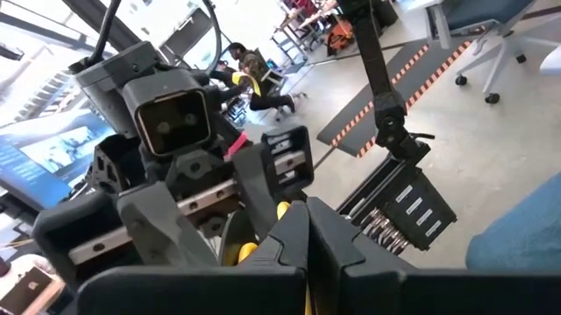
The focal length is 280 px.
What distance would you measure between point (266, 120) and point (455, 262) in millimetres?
3390

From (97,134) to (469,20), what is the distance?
6.071 feet

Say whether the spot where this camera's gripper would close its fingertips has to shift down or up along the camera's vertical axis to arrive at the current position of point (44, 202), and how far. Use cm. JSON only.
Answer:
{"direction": "down", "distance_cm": 9.8}

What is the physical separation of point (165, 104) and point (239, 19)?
5.280 meters

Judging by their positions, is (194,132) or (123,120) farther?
(123,120)

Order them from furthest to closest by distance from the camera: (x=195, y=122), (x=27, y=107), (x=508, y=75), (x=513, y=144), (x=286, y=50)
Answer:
(x=286, y=50)
(x=27, y=107)
(x=508, y=75)
(x=513, y=144)
(x=195, y=122)

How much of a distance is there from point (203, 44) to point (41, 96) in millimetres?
2395

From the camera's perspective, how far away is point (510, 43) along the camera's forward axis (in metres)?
1.577

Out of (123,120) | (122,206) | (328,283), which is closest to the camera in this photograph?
(328,283)

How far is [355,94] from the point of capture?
3092 millimetres

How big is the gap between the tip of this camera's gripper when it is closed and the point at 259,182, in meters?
0.080

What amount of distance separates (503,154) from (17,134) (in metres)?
1.941

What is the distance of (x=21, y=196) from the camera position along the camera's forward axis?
747 millimetres

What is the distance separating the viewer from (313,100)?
4056mm

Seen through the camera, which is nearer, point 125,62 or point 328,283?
point 328,283

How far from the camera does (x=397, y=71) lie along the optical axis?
8.892 feet

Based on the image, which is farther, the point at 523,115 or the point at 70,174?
the point at 523,115

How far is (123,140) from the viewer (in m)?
0.247

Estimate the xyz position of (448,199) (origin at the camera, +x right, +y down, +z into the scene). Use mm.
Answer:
(822, 193, 1400)

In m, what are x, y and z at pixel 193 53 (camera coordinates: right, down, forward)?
(-1.500, -1.787, 4.738)

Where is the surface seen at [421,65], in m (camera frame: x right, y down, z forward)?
(1.215, -0.837, 2.478)

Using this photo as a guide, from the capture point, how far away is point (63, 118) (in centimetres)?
110.3

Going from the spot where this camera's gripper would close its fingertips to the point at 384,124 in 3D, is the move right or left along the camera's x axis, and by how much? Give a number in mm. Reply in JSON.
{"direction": "right", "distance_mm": 202}

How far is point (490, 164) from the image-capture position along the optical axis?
1368 mm

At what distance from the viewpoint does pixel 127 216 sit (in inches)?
6.22

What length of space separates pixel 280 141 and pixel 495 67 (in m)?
1.957

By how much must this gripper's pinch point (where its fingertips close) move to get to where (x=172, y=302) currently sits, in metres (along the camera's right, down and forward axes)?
(-0.024, -0.001, -0.075)
